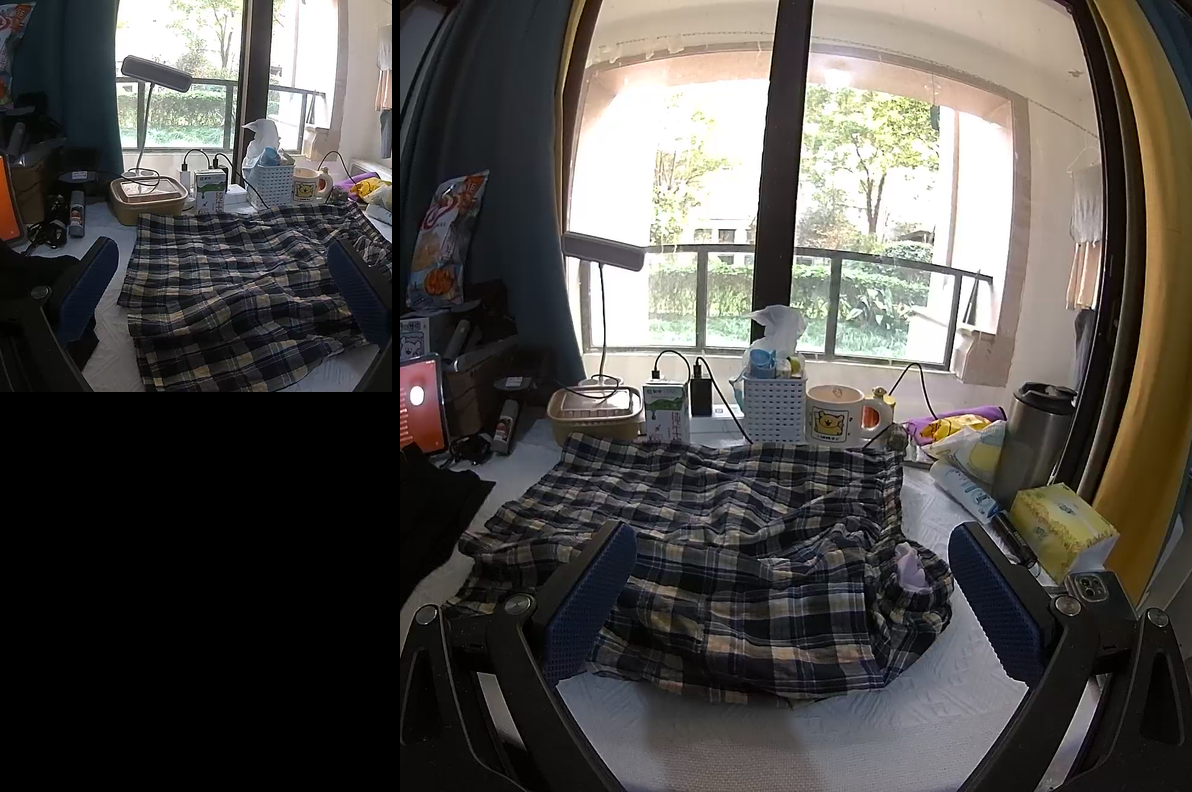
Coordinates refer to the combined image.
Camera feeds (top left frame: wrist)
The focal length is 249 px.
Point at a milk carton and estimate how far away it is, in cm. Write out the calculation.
Location: (211, 191)
Opposite edges: (210, 169), (210, 214)
Size in the image = 214 − 169 = 45 px
Physical size ≈ 9.9 cm
Distance = focal length × physical size / size in the image = 249 × 9.9 / 45 = 54.8 cm
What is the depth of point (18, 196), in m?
0.358
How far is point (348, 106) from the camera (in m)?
2.207
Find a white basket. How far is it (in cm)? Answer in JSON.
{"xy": [270, 185], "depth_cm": 58.2}
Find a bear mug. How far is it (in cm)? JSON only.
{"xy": [308, 185], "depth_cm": 63.7}
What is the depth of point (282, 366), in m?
0.180
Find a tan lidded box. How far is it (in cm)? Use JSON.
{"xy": [149, 199], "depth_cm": 49.1}
